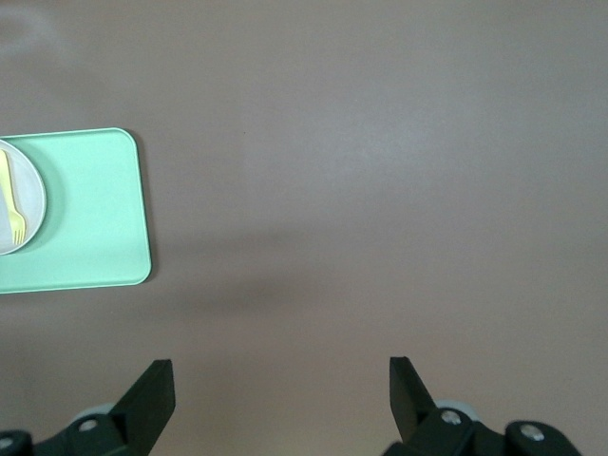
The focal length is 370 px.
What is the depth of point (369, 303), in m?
0.638
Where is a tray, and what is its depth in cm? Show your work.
Position in the image: (89, 244)
Opposite edges: (65, 132), (76, 288)
Apparent size = √((76 - 65)² + (288 - 132)²) = 156 px
Physical size ≈ 26.8 cm
Distance from the camera = focal length × physical size / apparent size = 370 × 26.8 / 156 = 63.6 cm
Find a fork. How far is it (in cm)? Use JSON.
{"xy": [15, 218], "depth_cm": 62.0}
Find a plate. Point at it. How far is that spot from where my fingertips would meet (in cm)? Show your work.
Where the fingertips would meet: pixel (282, 363), depth ≈ 16.4 cm
Plate: pixel (20, 178), depth ≈ 61.4 cm
Forward = object depth - fingertip depth = 61.4 - 16.4 = 45.0 cm
Right of the fingertips ≈ -47.1 cm
Down from the fingertips ≈ -14.7 cm
Total distance = √(forward² + right² + down²) = √(45.0² + (-47.1)² + (-14.7)²) = 66.8 cm
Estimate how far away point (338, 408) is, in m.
0.663
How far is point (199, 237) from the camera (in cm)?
62.9
